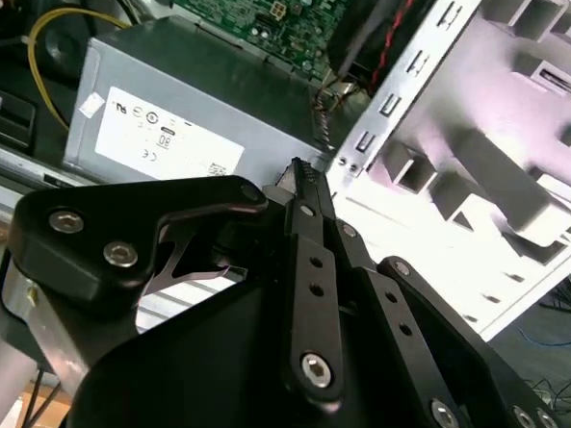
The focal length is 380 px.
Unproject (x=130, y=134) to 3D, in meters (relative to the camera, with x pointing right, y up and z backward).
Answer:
(-0.088, 0.045, -0.212)

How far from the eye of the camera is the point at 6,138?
0.215 meters

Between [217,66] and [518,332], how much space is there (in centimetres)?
192.0

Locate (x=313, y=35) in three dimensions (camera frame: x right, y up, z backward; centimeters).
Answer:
(2.3, 14.8, -31.2)

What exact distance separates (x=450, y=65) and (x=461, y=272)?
0.246 m

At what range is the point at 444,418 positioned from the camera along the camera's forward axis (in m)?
0.066

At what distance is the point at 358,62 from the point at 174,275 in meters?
0.141

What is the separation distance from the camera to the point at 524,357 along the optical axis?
1.802 meters

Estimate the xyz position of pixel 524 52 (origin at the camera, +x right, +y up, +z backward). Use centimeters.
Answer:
(20.1, 13.6, -32.1)

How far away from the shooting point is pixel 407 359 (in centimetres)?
7.7

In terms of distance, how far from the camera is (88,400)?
0.053 metres

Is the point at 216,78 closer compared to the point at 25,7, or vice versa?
the point at 216,78

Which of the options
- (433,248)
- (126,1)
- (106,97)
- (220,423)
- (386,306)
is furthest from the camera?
(433,248)

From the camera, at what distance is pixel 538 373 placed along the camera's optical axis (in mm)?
1874

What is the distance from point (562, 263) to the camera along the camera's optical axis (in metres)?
0.446

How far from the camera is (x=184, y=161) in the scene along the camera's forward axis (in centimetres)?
22.0

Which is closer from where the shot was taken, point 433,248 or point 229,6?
point 229,6

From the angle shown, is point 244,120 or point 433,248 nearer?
point 244,120

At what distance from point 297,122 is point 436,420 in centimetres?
19.2

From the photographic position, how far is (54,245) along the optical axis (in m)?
0.069

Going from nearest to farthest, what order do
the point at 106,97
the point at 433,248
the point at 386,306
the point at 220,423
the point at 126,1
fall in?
the point at 220,423 → the point at 386,306 → the point at 106,97 → the point at 126,1 → the point at 433,248

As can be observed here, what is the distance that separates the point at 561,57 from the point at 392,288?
336 mm

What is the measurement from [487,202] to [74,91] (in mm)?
393
